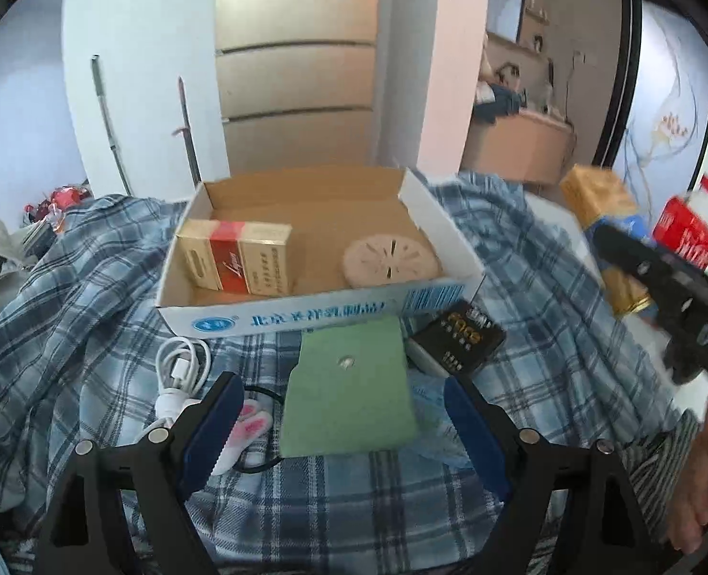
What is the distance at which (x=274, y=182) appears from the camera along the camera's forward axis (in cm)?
30.5

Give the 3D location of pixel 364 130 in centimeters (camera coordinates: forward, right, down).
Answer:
(95.5, 4.2, -56.7)

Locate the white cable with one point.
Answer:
[179,374]

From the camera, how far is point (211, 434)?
7.5 cm

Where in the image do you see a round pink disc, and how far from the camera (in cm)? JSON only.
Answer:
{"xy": [389, 259], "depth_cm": 25.0}

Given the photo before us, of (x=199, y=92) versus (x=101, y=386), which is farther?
(x=199, y=92)

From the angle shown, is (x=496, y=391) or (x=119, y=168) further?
(x=119, y=168)

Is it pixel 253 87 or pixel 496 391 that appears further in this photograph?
pixel 253 87

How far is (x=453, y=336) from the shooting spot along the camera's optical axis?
0.619ft

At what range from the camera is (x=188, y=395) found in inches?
6.16

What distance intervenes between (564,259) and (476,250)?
9.8 cm

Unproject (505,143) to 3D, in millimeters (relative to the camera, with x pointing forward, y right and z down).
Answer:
(1181, 747, -707)

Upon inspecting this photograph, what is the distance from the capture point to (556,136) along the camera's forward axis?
1.18 meters

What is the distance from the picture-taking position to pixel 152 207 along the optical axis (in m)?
0.32

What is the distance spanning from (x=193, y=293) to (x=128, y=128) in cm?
150.3

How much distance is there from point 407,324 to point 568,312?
0.517ft

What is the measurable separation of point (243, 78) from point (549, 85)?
1.86 meters

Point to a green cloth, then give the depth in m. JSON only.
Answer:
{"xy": [351, 389], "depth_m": 0.157}

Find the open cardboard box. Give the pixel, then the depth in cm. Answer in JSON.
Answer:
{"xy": [305, 210], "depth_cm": 31.6}

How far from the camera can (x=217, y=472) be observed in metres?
0.12

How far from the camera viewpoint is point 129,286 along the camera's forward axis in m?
0.21
